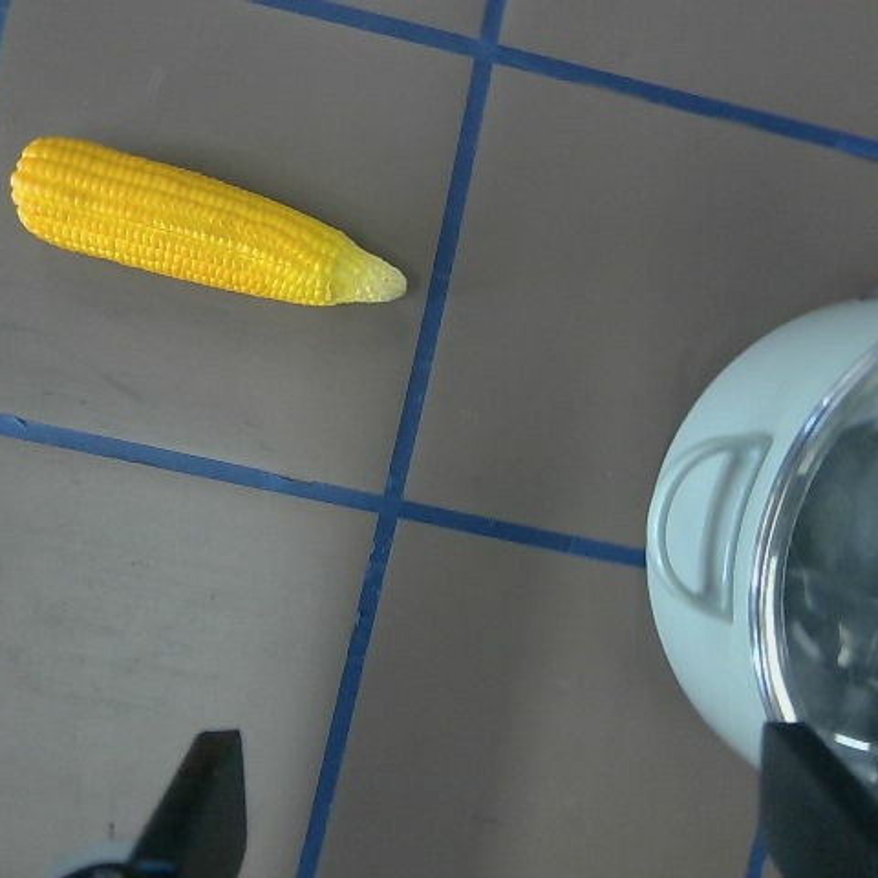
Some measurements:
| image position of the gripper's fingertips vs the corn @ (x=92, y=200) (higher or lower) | lower |
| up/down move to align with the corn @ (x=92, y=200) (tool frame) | up: 142 mm |
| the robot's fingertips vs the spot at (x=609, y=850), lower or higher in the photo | higher |
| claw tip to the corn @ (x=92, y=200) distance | 318 mm |
